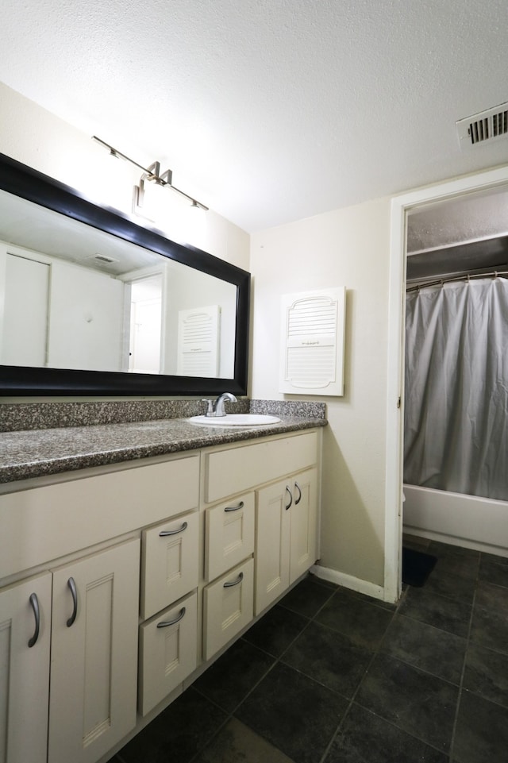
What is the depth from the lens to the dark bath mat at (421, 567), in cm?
195.8
